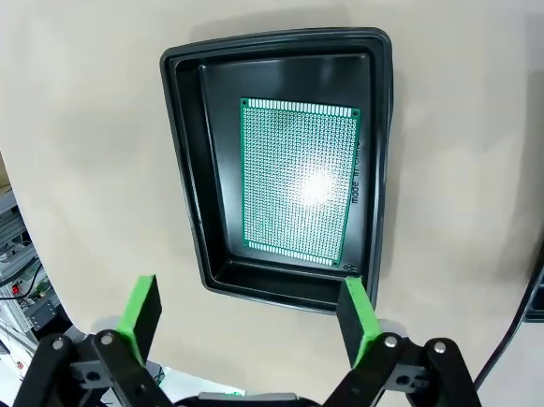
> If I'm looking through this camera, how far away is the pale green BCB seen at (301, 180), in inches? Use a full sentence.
In this image, the depth of the pale green BCB seen at (301, 180) is roughly 9.0 inches.
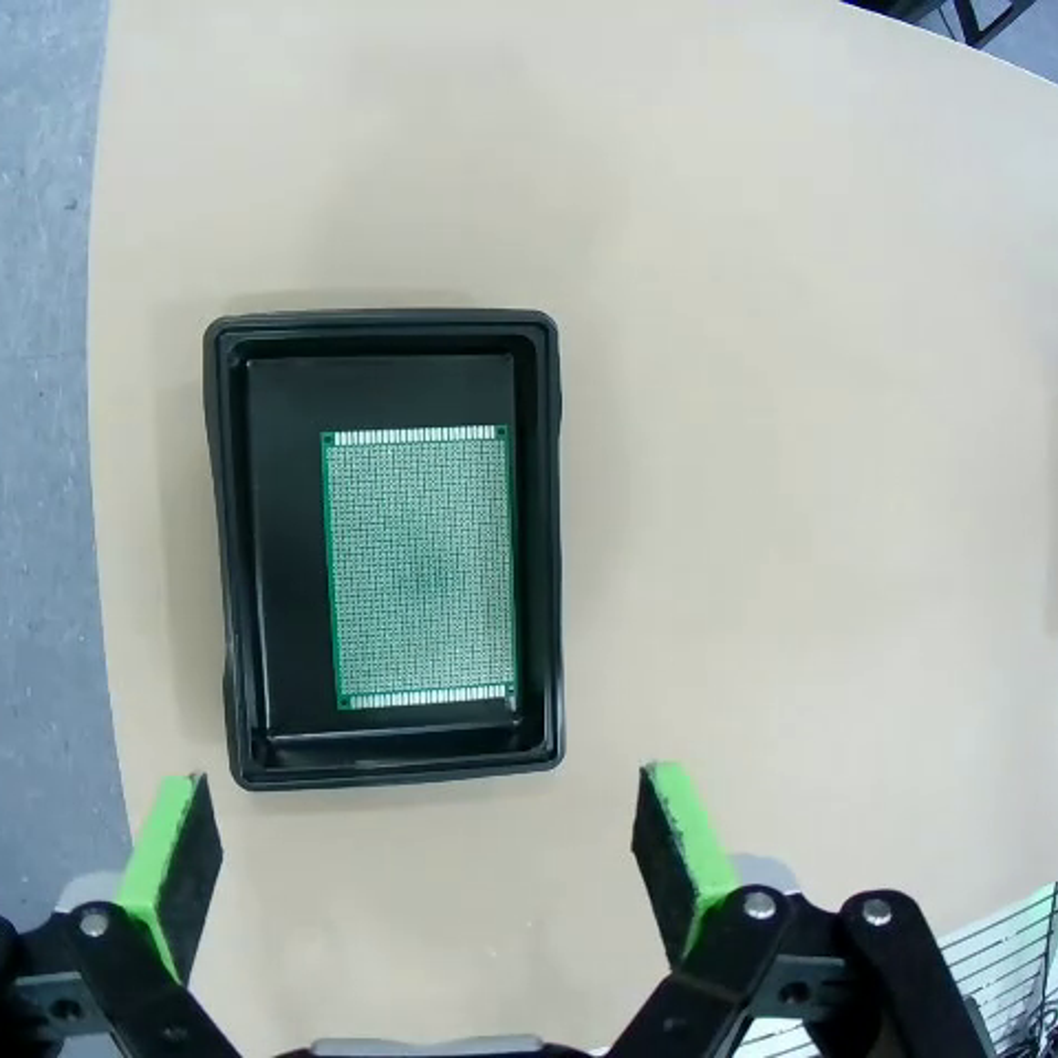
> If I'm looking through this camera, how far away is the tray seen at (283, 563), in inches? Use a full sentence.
In this image, the depth of the tray seen at (283, 563) is roughly 13.0 inches.
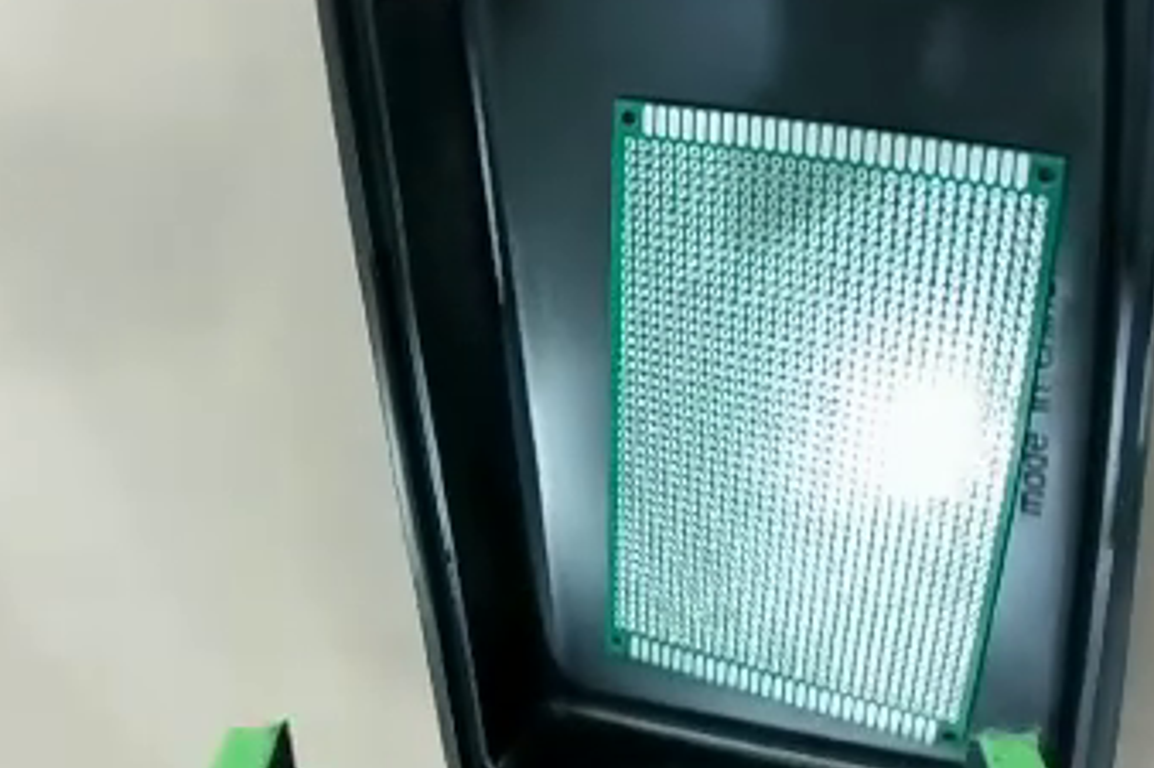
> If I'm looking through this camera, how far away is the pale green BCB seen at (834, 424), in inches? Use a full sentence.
In this image, the depth of the pale green BCB seen at (834, 424) is roughly 8.7 inches.
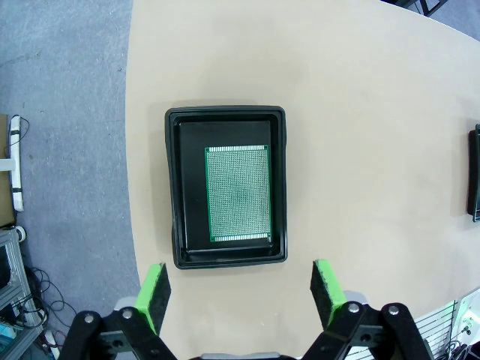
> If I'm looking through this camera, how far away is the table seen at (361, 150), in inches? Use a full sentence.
In this image, the depth of the table seen at (361, 150) is roughly 14.2 inches.
